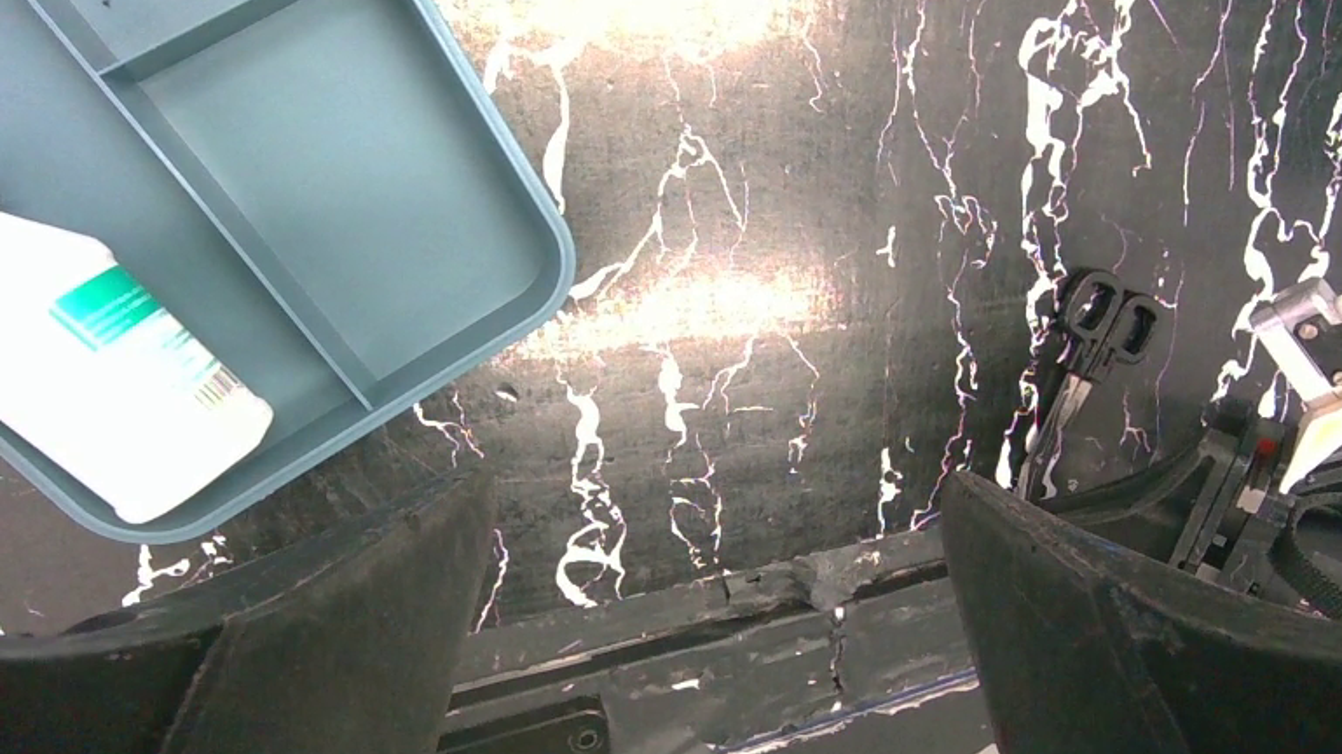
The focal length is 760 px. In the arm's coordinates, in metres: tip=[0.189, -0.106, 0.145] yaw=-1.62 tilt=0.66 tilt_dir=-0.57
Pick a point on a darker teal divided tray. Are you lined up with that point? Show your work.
Darker teal divided tray: at (253, 131)
Where the gripper would land, going straight down: (582, 335)
Gap right in the picture ≈ -0.090 m
Gap up in the picture ≈ 0.068 m
Picture right, in the arm's axes = (cos(yaw), sin(yaw)) = (cos(-1.62), sin(-1.62)) = (-0.049, -0.999)
Picture up, in the arm's axes = (-sin(yaw), cos(yaw)) = (0.999, -0.049)
Move = gap right × picture right + gap up × picture up = -0.090 × (-0.049, -0.999) + 0.068 × (0.999, -0.049) = (0.072, 0.087) m
New position = tip + move = (0.189, -0.106) + (0.072, 0.087) = (0.261, -0.019) m
Distance to move = √(0.072² + 0.087²) = 0.113 m
Lined up (within 0.02 m)? 0.113 ≥ 0.02, so no
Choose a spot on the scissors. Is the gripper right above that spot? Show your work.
Scissors: at (1107, 316)
Where the gripper would land, going straight down: (582, 335)
Gap right in the picture ≈ 0.229 m
Gap up in the picture ≈ -0.006 m (measured parallel to the ground, though from here the point appears above the landing spot)
Picture right, in the arm's axes = (cos(yaw), sin(yaw)) = (cos(-1.62), sin(-1.62)) = (-0.049, -0.999)
Picture up, in the arm's axes = (-sin(yaw), cos(yaw)) = (0.999, -0.049)
Move = gap right × picture right + gap up × picture up = 0.229 × (-0.049, -0.999) + (-0.006) × (0.999, -0.049) = (-0.017, -0.228) m
New position = tip + move = (0.189, -0.106) + (-0.017, -0.228) = (0.172, -0.334) m
Distance to move = √((-0.017)² + (-0.228)²) = 0.229 m
Lined up (within 0.02 m)? 0.229 ≥ 0.02, so no
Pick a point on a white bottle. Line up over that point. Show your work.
White bottle: at (121, 398)
Where the gripper would land, going straight down: (582, 335)
Gap right in the picture ≈ -0.122 m
Gap up in the picture ≈ 0.004 m
Picture right, in the arm's axes = (cos(yaw), sin(yaw)) = (cos(-1.62), sin(-1.62)) = (-0.049, -0.999)
Picture up, in the arm's axes = (-sin(yaw), cos(yaw)) = (0.999, -0.049)
Move = gap right × picture right + gap up × picture up = -0.122 × (-0.049, -0.999) + 0.004 × (0.999, -0.049) = (0.010, 0.122) m
New position = tip + move = (0.189, -0.106) + (0.010, 0.122) = (0.199, 0.016) m
Distance to move = √(0.010² + 0.122²) = 0.122 m
Lined up already (within 0.02 m)? 0.122 ≥ 0.02, so no
